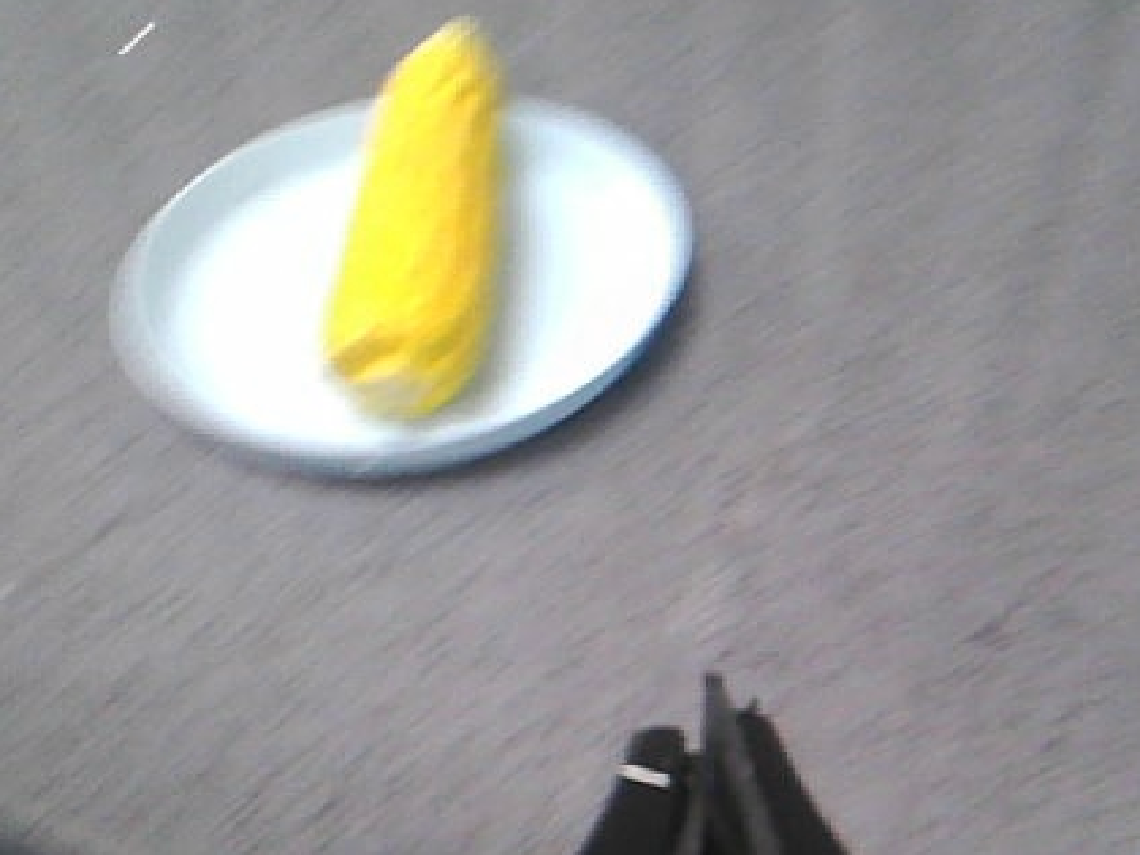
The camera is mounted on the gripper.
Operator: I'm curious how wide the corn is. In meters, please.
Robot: 0.047m
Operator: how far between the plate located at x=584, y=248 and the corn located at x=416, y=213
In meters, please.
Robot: 0.077m
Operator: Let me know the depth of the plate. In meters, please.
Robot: 0.483m
